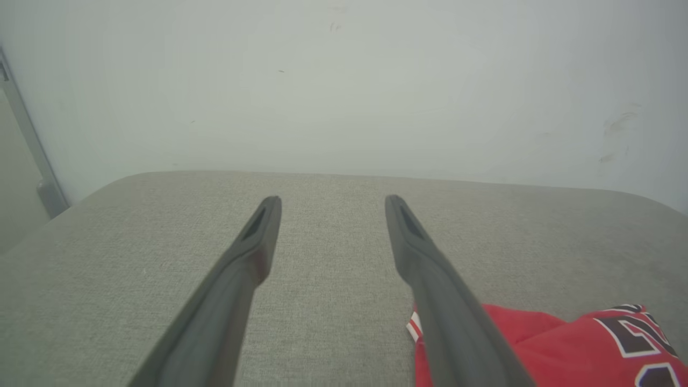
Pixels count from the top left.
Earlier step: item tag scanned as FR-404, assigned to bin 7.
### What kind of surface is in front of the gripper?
A grey, fabric-like surface

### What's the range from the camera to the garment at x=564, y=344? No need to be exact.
18 centimeters from the camera.

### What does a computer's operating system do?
It manages the computer's hardware and lets other programs run on it.

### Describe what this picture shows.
Two open gripper fingers reach over a grey surface by a pale wall, with a red cloth item with black and white markings at the lower right.

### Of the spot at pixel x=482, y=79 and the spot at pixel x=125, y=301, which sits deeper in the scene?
It would be the spot at pixel x=482, y=79.

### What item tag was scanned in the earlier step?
FR-404

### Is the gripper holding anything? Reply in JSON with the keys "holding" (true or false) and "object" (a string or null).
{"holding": false, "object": null}

